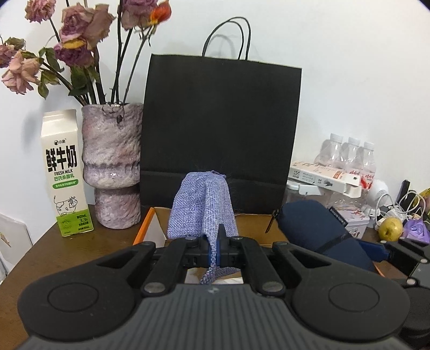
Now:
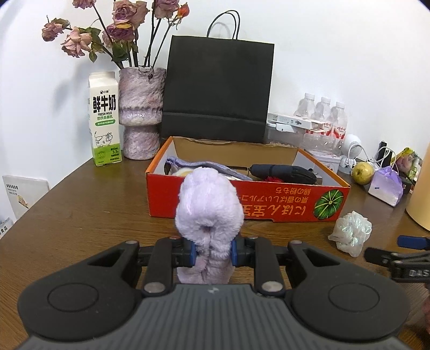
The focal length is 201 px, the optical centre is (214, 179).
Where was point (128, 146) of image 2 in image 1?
[99, 210]
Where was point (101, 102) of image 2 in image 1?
[57, 157]
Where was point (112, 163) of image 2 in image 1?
[82, 233]
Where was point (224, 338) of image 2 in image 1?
on the gripper
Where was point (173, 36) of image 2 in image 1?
[153, 56]
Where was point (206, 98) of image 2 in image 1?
[201, 152]
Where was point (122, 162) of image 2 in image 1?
[94, 231]
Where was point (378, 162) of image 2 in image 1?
[401, 206]
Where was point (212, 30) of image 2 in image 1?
[210, 47]
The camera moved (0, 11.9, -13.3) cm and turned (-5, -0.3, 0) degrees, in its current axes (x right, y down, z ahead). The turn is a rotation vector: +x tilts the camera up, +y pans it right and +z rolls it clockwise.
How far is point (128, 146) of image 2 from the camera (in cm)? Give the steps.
In image 1: (99, 210)
Lens distortion: too large to triangulate
Depth ≈ 49.1 cm
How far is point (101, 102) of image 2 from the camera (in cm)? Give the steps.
In image 1: (57, 157)
Lens distortion: too large to triangulate
Depth ≈ 39.4 cm
